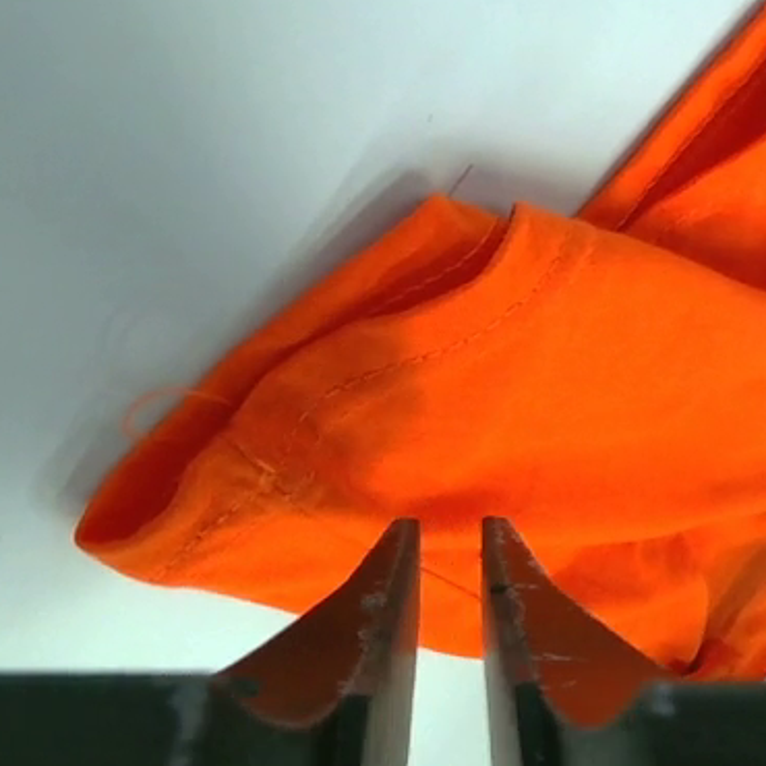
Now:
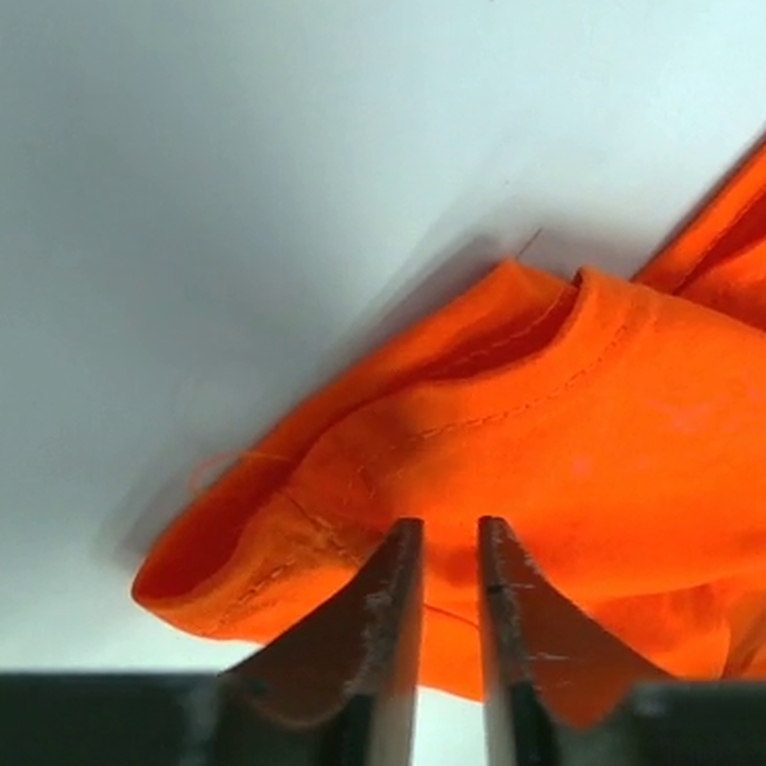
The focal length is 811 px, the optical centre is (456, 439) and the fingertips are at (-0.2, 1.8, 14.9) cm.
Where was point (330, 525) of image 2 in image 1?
[273, 469]
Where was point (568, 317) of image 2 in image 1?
[498, 248]
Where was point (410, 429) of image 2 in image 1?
[351, 371]
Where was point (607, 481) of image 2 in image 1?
[561, 424]
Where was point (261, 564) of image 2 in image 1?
[206, 509]
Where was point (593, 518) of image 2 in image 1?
[551, 463]
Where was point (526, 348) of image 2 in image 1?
[459, 281]
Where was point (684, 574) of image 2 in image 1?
[653, 523]
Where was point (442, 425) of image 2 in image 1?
[382, 365]
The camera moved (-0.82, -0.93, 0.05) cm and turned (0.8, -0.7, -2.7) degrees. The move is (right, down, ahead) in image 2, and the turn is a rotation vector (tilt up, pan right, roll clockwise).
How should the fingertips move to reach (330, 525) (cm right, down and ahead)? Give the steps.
In image 1: (273, 469)
Lens distortion: small
Corrected for the turn = (273, 469) rotated by (-0.8, 0.7, 2.7) degrees = (282, 472)
Disparity in y = 472 - 525 = -53 px
Pixels from centre = 472 - 439 = 33 px
Depth = (focal length * move down - pixels from centre * move ahead) / disparity = (811 * (-0.93) - 33 * 0.05) / (-53) = (-754.23 - 1.65) / (-53) = -755.88 / (-53) = 14.3 cm
Right of the camera = (x - centre x) * depth / focal length = (330 - 456) * 14.3 / 811 = -2.2 cm
Down from the camera = (y - centre y) * depth / focal length = (525 - 439) * 14.3 / 811 = 1.5 cm
Offset = (right, down, depth) - fingertips = (-2.2, 1.5, 14.3) - (-0.2, 1.8, 14.9) = (-2.0, -0.3, -0.6) cm
Between the fingers? maybe
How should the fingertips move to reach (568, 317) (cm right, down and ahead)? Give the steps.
In image 1: (498, 248)
Lens distortion: small
Corrected for the turn = (498, 248) rotated by (-0.8, 0.7, 2.7) degrees = (516, 262)
Disparity in y = 262 - 317 = -55 px
Pixels from centre = 262 - 439 = -177 px
Depth = (focal length * move down - pixels from centre * move ahead) / disparity = (811 * (-0.93) - (-177) * 0.05) / (-55) = (-754.23 - (-8.85)) / (-55) = -745.38 / (-55) = 13.6 cm
Right of the camera = (x - centre x) * depth / focal length = (568 - 456) * 13.6 / 811 = 1.9 cm
Down from the camera = (y - centre y) * depth / focal length = (317 - 439) * 13.6 / 811 = -2.0 cm
Offset = (right, down, depth) - fingertips = (1.9, -2.0, 13.6) - (-0.2, 1.8, 14.9) = (2.1, -3.8, -1.3) cm
Between the fingers? no
